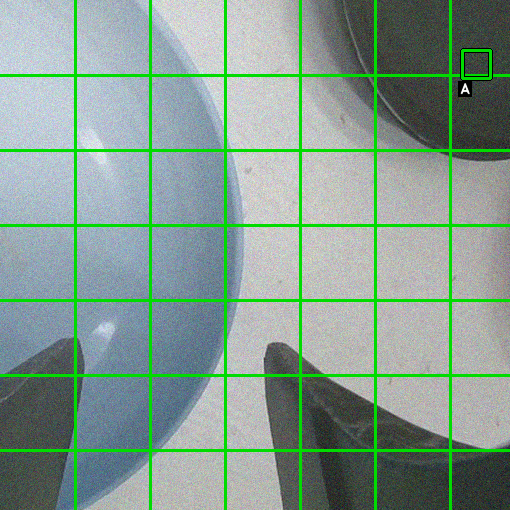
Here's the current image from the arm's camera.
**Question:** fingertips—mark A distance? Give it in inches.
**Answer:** roughly 6.4 in

